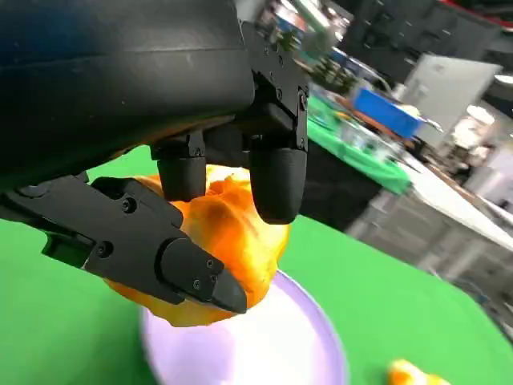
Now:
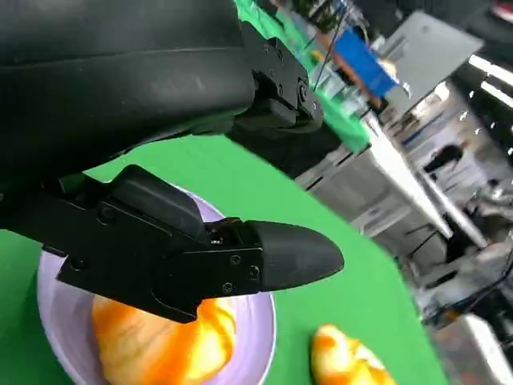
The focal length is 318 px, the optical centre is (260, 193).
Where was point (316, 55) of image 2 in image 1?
[339, 116]
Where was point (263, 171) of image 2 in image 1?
[309, 227]
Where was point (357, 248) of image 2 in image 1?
[422, 286]
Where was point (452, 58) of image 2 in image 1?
[473, 86]
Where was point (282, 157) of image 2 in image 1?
[329, 214]
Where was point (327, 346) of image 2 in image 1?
[402, 380]
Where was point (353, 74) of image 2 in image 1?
[378, 123]
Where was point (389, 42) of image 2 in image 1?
[407, 87]
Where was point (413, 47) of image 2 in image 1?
[432, 87]
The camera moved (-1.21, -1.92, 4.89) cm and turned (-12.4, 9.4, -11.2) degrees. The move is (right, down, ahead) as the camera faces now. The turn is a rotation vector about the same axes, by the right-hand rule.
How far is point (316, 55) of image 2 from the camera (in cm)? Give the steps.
Same point in image 1: (339, 116)
Lens distortion: small
Corrected for the turn = (339, 116) rotated by (12.4, -9.4, 11.2) degrees = (310, 55)
Shift in x = 310 − 316 = -6 px, too small to triangulate
Depth ≈ 129.3 cm
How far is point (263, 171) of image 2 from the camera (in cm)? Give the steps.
Same point in image 1: (309, 227)
Lens distortion: small
Corrected for the turn = (309, 227) rotated by (12.4, -9.4, 11.2) degrees = (256, 162)
Shift in y = 162 − 171 = -9 px, too small to triangulate
Depth ≈ 53.2 cm
